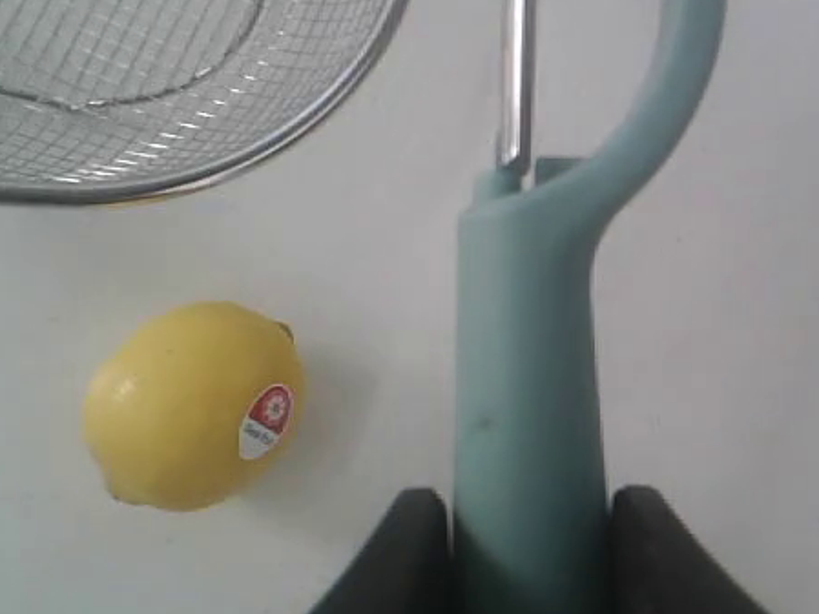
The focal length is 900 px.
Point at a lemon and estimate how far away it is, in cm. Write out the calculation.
Location: (190, 412)
Opposite edges: (156, 318), (235, 490)
Size in pixels = sqrt((235 - 156)**2 + (490 - 318)**2) = 189 px
Actual size ~ 5.6 cm
Distance = focal length * actual size / size in pixels = 900 * 5.6 / 189 = 26.7 cm
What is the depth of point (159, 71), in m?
0.31
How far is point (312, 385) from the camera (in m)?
0.32
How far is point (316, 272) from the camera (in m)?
0.32
